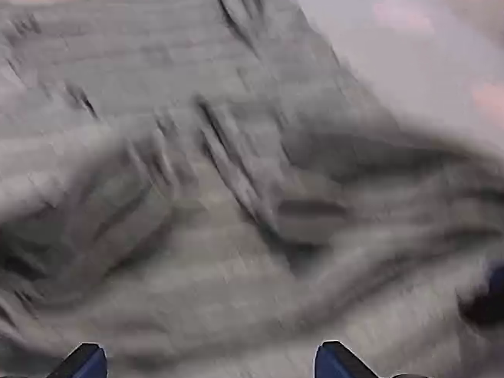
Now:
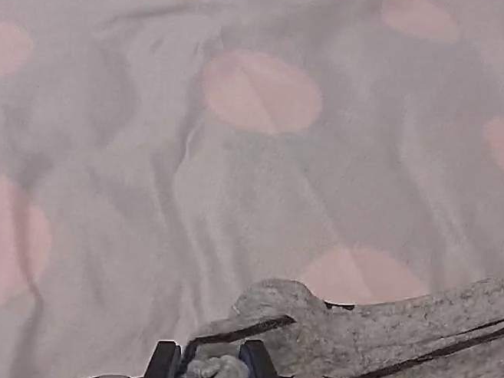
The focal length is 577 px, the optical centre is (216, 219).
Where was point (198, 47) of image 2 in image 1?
out of view
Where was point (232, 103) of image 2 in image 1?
out of view
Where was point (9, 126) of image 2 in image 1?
out of view
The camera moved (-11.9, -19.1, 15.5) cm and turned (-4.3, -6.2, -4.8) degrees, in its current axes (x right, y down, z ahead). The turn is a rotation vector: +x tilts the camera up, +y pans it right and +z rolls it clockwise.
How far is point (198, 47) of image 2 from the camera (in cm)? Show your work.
Same point in image 1: out of view, so can't triangulate
Depth ≈ 35.0 cm
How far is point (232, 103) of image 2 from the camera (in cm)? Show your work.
Same point in image 1: out of view, so can't triangulate
Depth ≈ 31.9 cm
